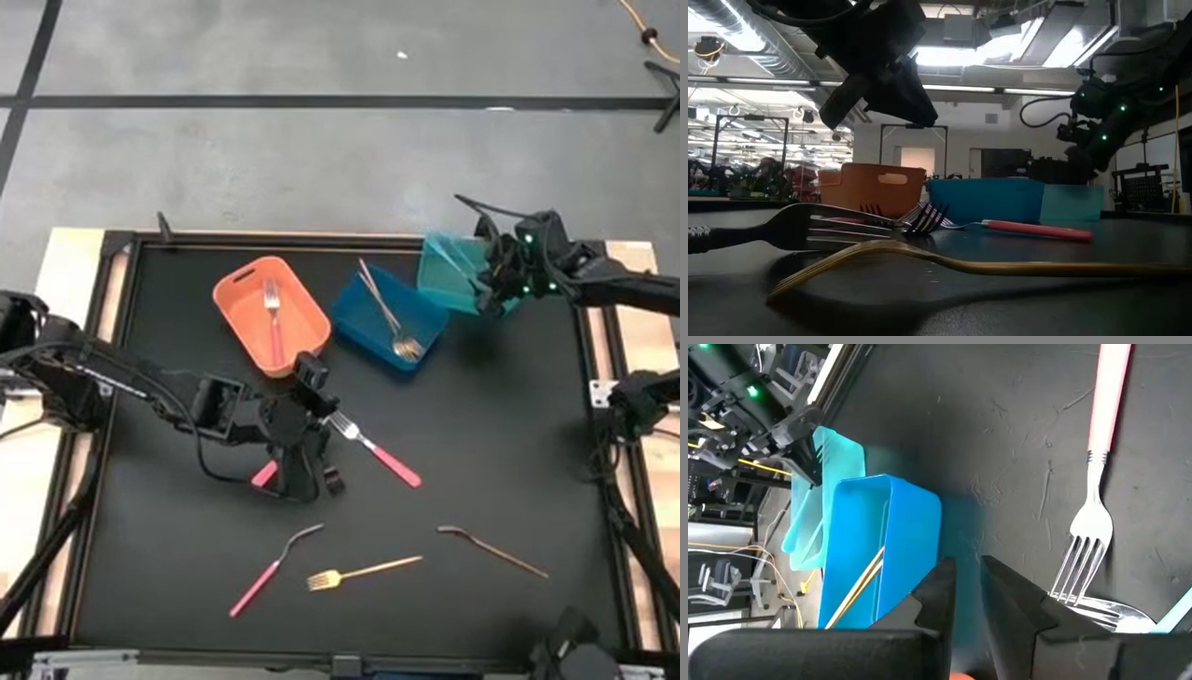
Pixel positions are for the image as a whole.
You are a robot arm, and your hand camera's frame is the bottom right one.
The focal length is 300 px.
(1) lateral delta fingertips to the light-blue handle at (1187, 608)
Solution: Right: 11.6 centimetres
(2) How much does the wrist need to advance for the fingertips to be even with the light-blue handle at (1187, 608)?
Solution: 3.0 centimetres
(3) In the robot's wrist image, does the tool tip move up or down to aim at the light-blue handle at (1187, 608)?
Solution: Down
